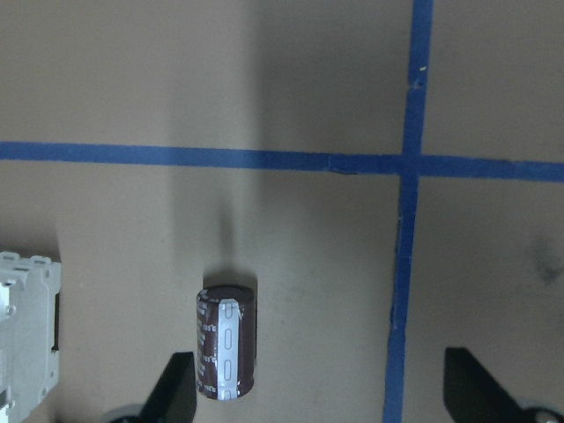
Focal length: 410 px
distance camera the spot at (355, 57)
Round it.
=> Around 21 cm.
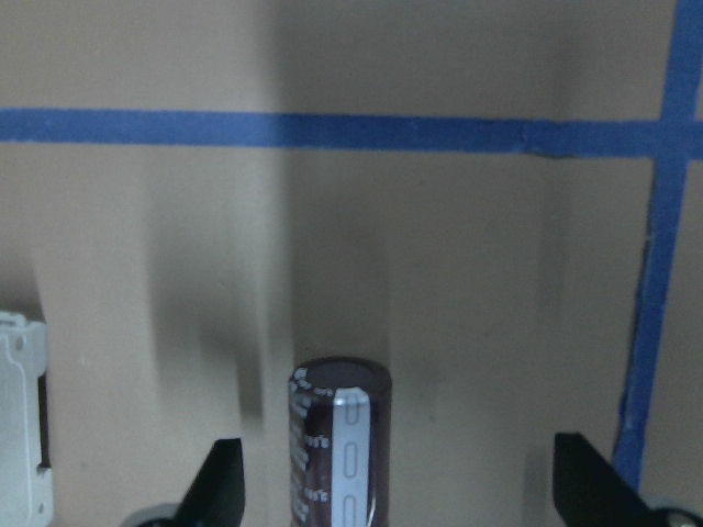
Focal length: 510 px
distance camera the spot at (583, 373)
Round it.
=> Around 16 cm.
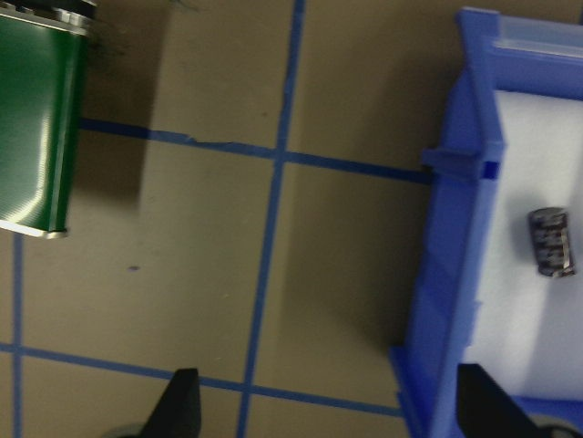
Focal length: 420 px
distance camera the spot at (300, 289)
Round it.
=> Around 41 cm.
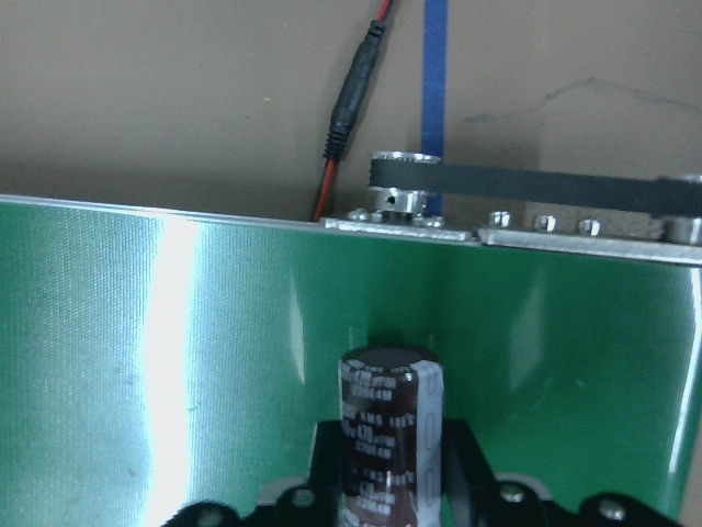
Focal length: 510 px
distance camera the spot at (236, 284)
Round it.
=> Around 17 cm.
